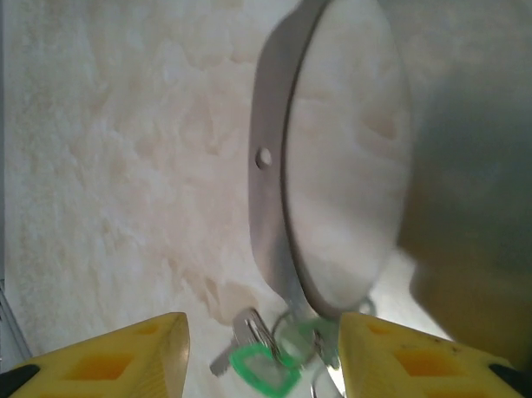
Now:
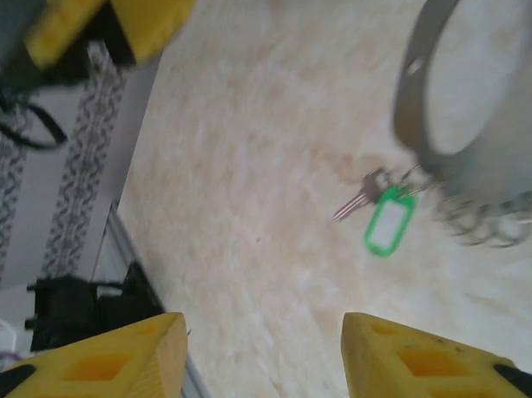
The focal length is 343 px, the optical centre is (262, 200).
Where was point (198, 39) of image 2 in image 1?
[32, 80]
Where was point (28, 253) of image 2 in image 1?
out of view
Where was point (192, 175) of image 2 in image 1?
[60, 265]
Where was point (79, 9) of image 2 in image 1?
out of view
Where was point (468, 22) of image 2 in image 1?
[325, 90]
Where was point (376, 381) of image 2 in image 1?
on the gripper
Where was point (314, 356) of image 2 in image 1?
out of view
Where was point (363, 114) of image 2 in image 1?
[217, 221]
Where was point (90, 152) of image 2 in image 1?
out of view
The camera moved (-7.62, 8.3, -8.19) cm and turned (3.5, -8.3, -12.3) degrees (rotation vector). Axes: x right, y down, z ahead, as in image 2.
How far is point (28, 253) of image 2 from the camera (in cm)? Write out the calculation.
Same point in image 1: out of view, so can't triangulate
Depth by eye ≈ 68.3 cm
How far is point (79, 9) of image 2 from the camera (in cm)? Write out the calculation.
Same point in image 1: out of view, so can't triangulate
Depth by eye ≈ 12.9 cm
